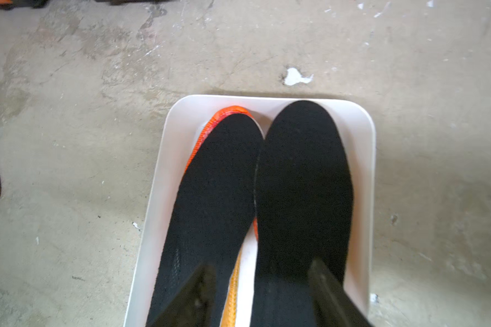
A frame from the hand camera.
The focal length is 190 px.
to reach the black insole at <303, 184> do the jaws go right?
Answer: yes
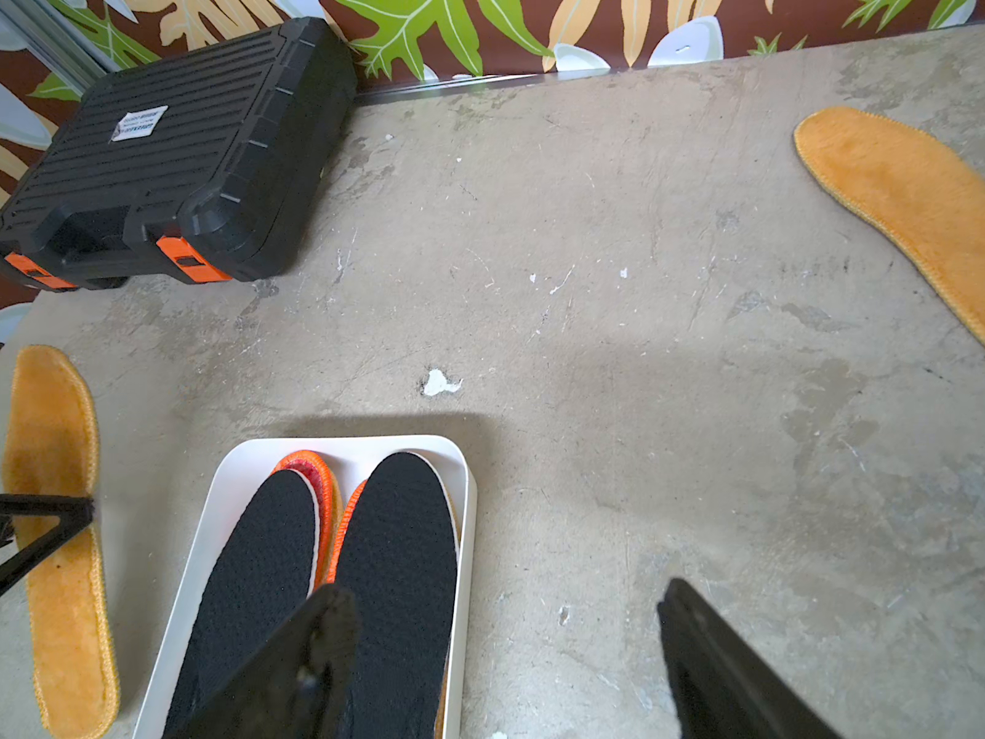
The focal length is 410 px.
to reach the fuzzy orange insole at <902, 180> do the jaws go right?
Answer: yes
